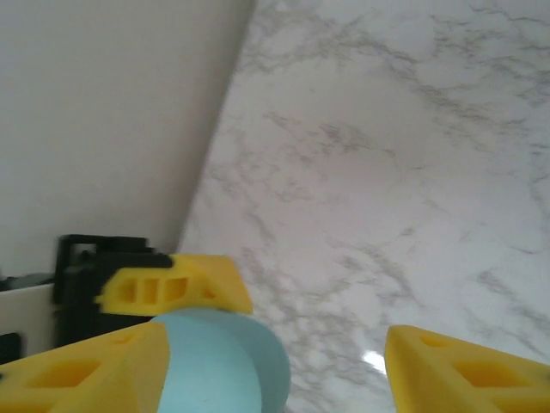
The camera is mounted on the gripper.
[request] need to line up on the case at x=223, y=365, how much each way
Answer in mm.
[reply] 17 millimetres to the left and 21 millimetres down, roughly.
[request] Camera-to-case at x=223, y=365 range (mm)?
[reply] Looks like 110 millimetres.
